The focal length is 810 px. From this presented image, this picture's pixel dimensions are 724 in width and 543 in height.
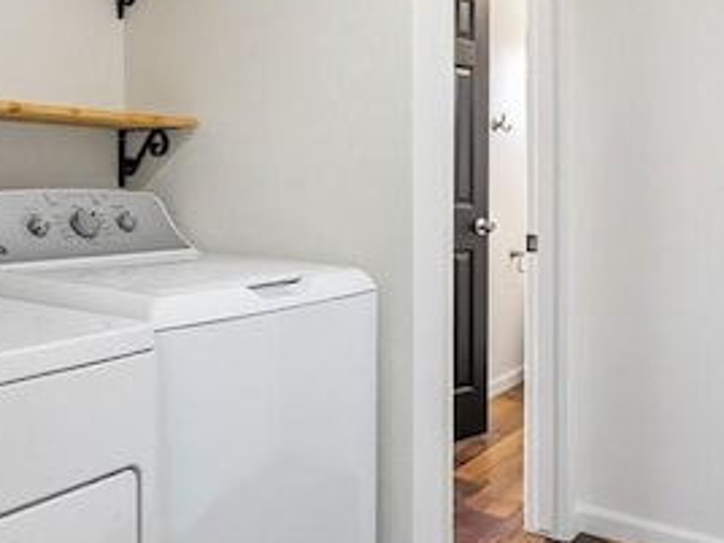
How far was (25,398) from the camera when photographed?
37.5 inches

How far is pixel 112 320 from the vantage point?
116 centimetres

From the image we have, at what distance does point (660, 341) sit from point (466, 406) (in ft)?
3.55

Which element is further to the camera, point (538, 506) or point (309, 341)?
point (538, 506)

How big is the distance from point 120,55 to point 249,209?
1.98 ft

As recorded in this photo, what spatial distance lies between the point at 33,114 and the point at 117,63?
0.54 metres

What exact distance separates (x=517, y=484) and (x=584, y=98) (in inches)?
54.1

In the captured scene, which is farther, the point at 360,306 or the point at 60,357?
the point at 360,306

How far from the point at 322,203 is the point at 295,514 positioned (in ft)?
2.17

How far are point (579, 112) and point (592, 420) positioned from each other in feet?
3.14

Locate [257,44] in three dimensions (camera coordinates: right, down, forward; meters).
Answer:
(-0.25, -0.53, 1.85)

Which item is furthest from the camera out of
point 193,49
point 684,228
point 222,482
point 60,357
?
point 684,228

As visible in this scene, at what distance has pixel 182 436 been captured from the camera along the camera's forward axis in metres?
1.23

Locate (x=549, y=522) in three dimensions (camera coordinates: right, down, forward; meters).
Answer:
(0.54, 0.75, 2.69)

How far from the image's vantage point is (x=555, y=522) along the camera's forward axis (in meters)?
2.68

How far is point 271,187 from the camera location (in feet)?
6.12

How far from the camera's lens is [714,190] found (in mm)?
2478

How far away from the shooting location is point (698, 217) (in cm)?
251

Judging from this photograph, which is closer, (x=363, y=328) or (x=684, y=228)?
(x=363, y=328)

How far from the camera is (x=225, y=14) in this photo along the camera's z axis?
1.88m

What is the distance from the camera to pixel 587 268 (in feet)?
8.80

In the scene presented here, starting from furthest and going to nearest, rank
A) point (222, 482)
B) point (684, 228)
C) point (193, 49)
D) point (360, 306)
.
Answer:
point (684, 228)
point (193, 49)
point (360, 306)
point (222, 482)

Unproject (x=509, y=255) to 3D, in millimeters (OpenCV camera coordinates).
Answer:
(686, -93, 4167)
